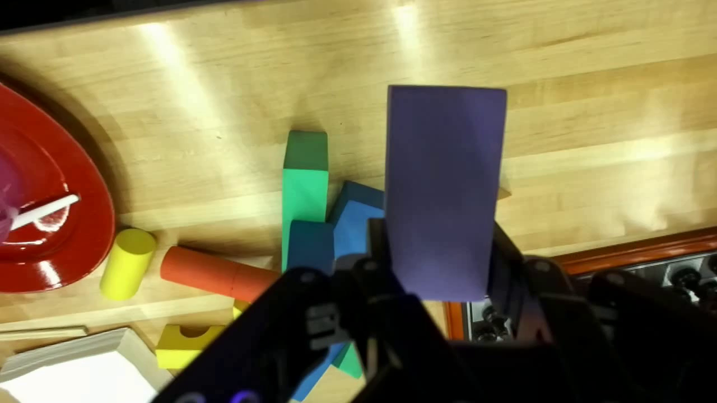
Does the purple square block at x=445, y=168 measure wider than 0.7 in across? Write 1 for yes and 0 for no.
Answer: 1
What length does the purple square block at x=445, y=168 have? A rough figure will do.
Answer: 7 cm
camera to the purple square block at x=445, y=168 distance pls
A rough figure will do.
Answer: 14 cm
